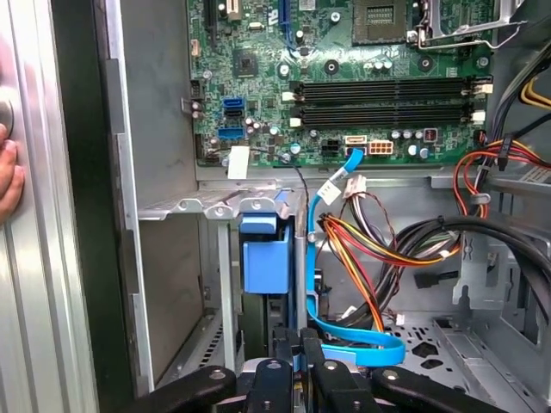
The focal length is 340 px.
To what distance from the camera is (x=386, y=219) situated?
30.3cm

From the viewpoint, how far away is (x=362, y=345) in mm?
211

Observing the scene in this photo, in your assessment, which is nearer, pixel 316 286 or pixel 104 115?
pixel 104 115

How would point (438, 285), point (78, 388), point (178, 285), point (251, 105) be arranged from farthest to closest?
point (78, 388)
point (438, 285)
point (251, 105)
point (178, 285)

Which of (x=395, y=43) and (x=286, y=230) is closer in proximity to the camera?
(x=286, y=230)

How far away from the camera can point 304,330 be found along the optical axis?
0.151 m

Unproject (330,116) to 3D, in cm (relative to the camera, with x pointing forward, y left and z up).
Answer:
(28.2, -4.5, 7.8)

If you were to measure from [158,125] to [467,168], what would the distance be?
0.779ft

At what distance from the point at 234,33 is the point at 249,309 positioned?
0.748ft

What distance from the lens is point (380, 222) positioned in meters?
0.307

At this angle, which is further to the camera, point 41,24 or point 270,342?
point 41,24

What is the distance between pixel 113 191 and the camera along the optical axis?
153 millimetres

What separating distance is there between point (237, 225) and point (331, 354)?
0.249 feet

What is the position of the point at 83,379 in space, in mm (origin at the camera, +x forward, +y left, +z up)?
(377, 215, -188)

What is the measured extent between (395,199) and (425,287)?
0.291 feet

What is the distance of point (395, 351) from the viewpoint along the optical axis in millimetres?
168

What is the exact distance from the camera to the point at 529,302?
0.971 feet

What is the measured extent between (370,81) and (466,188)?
0.392ft

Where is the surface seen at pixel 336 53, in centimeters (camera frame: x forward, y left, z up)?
(27.9, -5.0, 12.9)

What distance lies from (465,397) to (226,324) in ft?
0.377

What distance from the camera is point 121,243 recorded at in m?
0.159

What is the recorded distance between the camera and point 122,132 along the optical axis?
153mm

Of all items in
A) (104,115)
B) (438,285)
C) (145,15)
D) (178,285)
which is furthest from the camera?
(438,285)
